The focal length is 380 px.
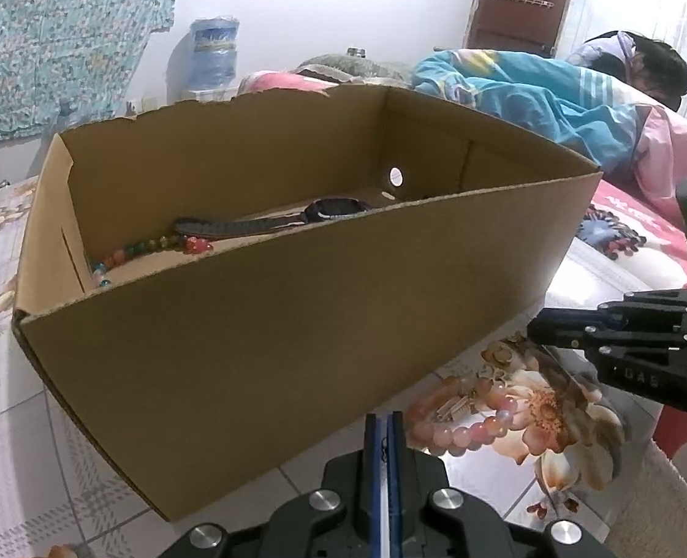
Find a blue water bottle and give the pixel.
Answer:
(215, 52)

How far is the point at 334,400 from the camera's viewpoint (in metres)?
0.143

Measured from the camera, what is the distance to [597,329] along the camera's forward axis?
0.595 ft

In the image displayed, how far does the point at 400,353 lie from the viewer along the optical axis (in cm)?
15.5

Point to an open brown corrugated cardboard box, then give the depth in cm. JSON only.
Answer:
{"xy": [279, 316], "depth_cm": 9.6}

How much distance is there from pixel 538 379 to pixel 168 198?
289 mm

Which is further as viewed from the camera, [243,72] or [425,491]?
[243,72]

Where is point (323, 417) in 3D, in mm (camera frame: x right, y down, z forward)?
(-9, 56, 146)

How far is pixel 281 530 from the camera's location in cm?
6.2

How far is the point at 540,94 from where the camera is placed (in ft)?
1.951

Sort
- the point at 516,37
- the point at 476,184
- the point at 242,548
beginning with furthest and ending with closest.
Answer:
the point at 516,37 > the point at 476,184 > the point at 242,548

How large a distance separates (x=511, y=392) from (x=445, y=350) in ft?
0.156

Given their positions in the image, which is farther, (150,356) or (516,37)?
(516,37)

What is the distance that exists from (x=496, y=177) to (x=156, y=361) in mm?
274

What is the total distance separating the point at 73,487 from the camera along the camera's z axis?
0.121m

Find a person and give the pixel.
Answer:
(660, 68)

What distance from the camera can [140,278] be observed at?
0.066 metres

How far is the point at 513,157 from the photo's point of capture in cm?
25.7

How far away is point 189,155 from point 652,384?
0.321m

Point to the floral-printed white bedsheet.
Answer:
[10,444]

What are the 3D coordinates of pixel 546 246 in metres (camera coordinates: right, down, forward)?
(0.118, -0.023, 0.198)
